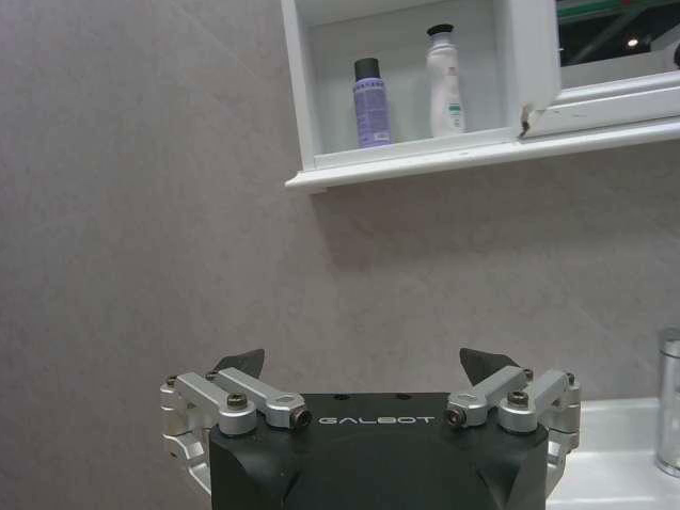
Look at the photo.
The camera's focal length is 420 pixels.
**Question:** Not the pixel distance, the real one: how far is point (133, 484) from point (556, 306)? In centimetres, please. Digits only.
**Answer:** 80.4

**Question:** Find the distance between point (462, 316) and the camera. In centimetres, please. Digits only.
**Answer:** 63.0

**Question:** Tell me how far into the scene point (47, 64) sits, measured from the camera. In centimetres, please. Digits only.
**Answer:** 66.6

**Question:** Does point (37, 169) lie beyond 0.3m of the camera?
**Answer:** yes

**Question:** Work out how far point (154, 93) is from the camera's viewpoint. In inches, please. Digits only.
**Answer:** 26.4

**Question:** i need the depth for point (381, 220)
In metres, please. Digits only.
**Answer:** 0.622

